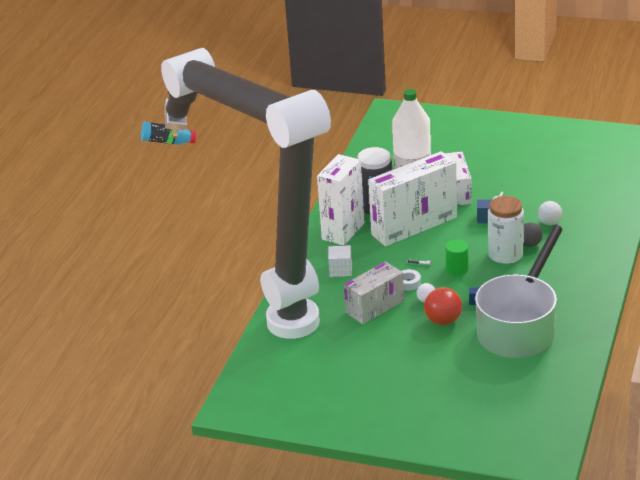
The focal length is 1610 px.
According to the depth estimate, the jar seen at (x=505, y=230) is 3.6 m from the camera.
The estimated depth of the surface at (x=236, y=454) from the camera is 4.4 m.
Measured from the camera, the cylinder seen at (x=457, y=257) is 3.6 m away.
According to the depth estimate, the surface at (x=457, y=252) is 3.6 m from the camera.
